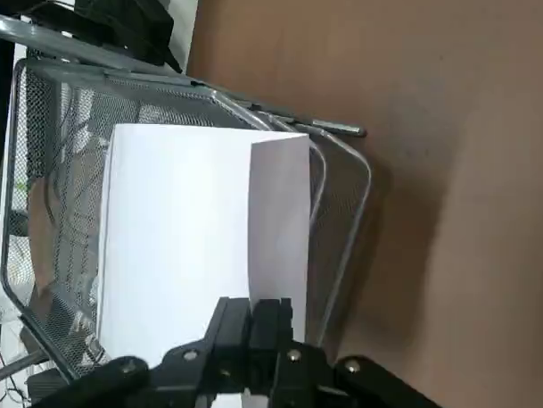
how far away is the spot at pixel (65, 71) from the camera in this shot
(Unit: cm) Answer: About 32.3 centimeters.
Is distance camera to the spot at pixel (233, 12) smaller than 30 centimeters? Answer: No.
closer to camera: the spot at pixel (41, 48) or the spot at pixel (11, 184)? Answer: The spot at pixel (41, 48).
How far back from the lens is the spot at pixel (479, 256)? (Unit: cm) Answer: About 28.6 centimeters.
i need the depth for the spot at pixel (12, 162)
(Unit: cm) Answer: About 39.6 centimeters.
